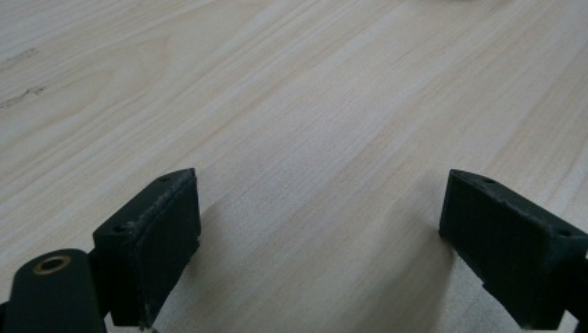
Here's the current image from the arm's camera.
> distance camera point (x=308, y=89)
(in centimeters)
13.2 centimeters
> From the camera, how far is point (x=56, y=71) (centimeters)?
13.8 centimeters
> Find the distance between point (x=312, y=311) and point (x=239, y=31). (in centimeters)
13.1 centimeters
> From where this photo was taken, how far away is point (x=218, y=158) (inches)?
4.6 inches
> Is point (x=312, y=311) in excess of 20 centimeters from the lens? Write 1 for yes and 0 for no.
0
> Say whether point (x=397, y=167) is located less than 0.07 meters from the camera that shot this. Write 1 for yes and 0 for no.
0
